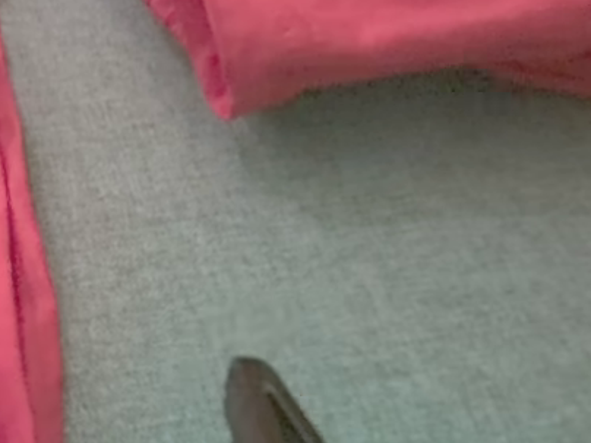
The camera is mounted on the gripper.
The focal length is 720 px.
The camera sees the spot at (272, 285) at a depth of 0.145 meters.
In camera coordinates, the spot at (40, 287) has a depth of 0.130 meters.
The z-distance from the camera to the spot at (445, 369) is 0.141 meters.
The spot at (73, 243) lies at a distance from the spot at (40, 287) of about 0.014 meters.
Seen from the camera, the spot at (73, 243) lies at a depth of 0.142 meters.
Comparing the spot at (217, 297) and the spot at (452, 155), the more distant object is the spot at (452, 155).
The z-distance from the camera to the spot at (281, 306) is 0.142 meters.
